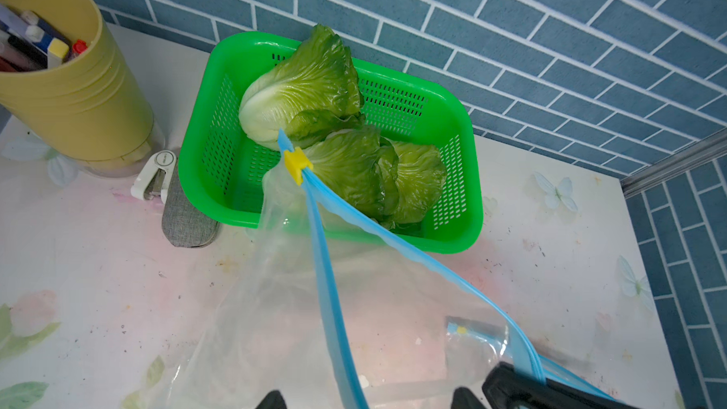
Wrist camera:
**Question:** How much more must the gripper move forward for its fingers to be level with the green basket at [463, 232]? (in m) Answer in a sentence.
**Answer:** The forward distance from the fingertips along the gripper's axis to the green basket at [463, 232] is 0.267 metres.

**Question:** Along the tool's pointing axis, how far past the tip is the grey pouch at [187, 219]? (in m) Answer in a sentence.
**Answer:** Along the gripper's pointing direction, the grey pouch at [187, 219] lies ahead of the fingertips by 0.241 metres.

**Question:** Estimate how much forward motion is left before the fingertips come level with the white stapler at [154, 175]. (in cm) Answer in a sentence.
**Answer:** Along where the gripper points, the separation between its tips and the white stapler at [154, 175] is 28.0 centimetres.

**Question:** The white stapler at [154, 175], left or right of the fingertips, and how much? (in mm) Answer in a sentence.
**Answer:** The side offset from the fingertips to the white stapler at [154, 175] works out to 272 millimetres to the left.

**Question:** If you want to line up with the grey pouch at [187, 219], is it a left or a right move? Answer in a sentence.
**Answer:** Relative to the end effector, the grey pouch at [187, 219] falls on the left.

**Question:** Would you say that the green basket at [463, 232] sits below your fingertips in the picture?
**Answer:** No.

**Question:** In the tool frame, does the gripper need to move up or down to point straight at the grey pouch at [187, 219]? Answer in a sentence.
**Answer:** To aim directly at the grey pouch at [187, 219], the end effector must shift, in its own frame, down.

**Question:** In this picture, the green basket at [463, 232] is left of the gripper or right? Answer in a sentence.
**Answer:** Aligning the TCP with the green basket at [463, 232] requires a shift to the right.

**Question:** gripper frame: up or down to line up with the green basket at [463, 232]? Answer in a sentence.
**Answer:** To aim directly at the green basket at [463, 232], the end effector must shift, in its own frame, down.

